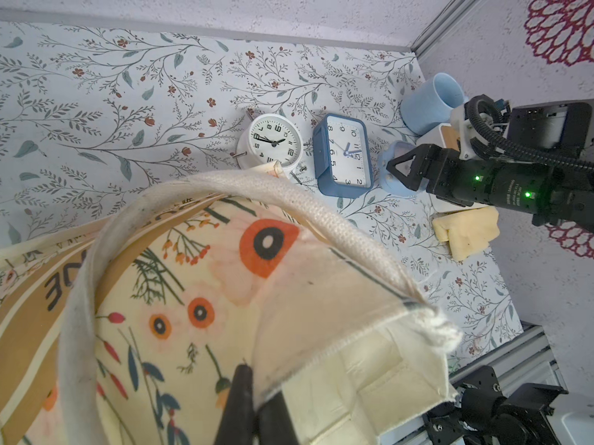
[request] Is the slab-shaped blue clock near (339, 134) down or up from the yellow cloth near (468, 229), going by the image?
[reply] up
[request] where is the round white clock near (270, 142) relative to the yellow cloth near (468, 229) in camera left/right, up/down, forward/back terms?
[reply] left: 44.1 centimetres; up: 13.3 centimetres; back: 14.1 centimetres
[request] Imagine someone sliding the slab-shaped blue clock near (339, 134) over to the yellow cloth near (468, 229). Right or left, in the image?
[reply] right
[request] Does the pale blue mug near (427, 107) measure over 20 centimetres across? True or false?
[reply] false
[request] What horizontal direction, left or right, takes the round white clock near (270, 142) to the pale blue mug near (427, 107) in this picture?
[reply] right
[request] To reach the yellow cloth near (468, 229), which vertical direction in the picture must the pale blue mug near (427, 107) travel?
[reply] down
